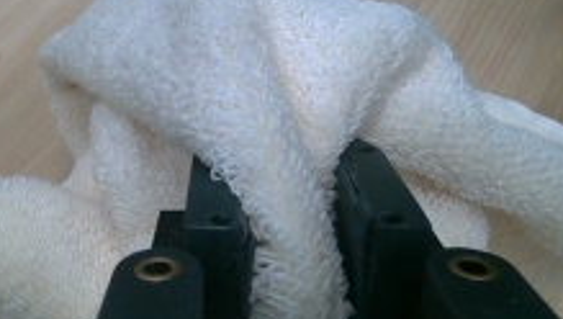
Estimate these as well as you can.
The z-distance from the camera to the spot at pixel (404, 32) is 9.8 cm.
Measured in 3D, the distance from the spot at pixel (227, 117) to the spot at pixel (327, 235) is 2.3 cm.
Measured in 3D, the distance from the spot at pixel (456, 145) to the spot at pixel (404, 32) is 2.2 cm.
